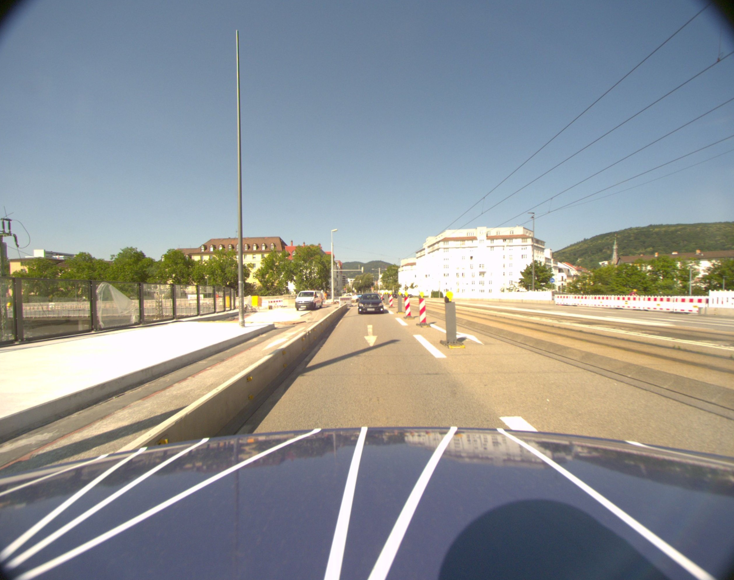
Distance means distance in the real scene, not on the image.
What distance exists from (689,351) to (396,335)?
23.7 feet

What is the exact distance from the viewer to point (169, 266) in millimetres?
79454

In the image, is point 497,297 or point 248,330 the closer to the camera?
point 248,330

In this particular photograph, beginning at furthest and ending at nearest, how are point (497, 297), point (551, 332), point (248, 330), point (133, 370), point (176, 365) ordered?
point (497, 297) → point (248, 330) → point (551, 332) → point (176, 365) → point (133, 370)

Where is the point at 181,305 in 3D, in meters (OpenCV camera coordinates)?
(-26.14, 2.24, 36.69)

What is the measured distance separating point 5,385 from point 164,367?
7.14 feet

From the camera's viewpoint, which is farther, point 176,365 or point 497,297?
point 497,297

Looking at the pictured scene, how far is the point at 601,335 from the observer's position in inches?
315

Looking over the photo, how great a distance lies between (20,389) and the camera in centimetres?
431

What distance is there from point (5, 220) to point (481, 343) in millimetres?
25855

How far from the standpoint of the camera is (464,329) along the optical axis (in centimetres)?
1070

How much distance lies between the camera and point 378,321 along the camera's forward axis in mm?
14559

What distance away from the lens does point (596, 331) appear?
8.79 m

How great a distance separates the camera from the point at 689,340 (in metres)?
7.31

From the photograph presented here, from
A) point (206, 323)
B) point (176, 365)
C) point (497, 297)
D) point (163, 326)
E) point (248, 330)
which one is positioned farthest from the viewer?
point (497, 297)

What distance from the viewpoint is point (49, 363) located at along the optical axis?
5780 mm

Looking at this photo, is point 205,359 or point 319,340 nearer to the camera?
point 205,359

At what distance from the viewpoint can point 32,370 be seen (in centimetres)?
525

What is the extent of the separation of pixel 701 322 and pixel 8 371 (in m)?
24.4

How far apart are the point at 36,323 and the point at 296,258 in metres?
56.9

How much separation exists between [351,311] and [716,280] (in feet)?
279

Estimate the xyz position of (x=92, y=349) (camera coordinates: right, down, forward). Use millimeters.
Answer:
(-7582, 1631, 7176)

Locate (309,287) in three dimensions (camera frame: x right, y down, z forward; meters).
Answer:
(-16.44, -0.78, 73.85)
